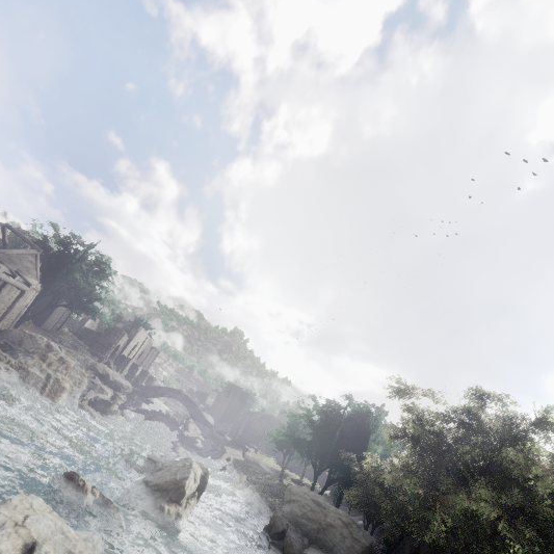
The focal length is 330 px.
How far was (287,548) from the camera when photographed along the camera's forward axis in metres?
19.3

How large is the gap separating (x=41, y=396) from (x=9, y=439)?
36.7ft

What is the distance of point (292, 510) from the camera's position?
22.9 m

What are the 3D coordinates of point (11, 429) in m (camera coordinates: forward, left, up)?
(19.08, 15.41, -8.95)

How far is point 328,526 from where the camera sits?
21.7 meters

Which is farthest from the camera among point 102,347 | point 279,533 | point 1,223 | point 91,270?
point 102,347

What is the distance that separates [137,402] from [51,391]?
2818 cm

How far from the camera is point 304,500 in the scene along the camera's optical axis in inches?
930

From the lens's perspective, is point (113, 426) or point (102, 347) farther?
point (102, 347)

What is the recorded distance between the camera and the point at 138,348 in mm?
77060

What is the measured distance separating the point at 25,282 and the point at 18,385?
10105 mm

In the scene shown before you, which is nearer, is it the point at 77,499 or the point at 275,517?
the point at 77,499

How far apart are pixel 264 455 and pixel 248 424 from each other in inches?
247

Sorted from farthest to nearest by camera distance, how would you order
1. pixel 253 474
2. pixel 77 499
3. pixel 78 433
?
pixel 253 474, pixel 78 433, pixel 77 499

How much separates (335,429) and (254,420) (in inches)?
1121

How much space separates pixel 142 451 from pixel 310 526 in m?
16.9

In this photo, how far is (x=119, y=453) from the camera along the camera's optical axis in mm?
24819

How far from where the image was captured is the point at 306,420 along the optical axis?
3531 cm

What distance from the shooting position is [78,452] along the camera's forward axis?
21930mm

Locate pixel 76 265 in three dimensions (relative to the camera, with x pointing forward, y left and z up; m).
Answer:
(40.17, 24.15, 1.21)

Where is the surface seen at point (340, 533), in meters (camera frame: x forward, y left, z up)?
(21.25, -4.16, -16.96)

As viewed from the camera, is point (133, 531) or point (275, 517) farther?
point (275, 517)

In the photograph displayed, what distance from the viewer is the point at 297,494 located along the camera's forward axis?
949 inches
